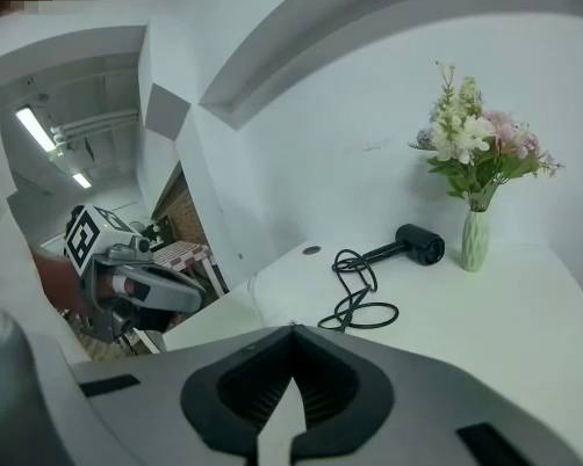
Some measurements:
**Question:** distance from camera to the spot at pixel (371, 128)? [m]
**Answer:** around 0.428 m

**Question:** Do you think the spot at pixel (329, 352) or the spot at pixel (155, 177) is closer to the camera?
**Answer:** the spot at pixel (329, 352)

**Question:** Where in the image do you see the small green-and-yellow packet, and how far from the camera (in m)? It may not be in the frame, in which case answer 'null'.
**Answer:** null

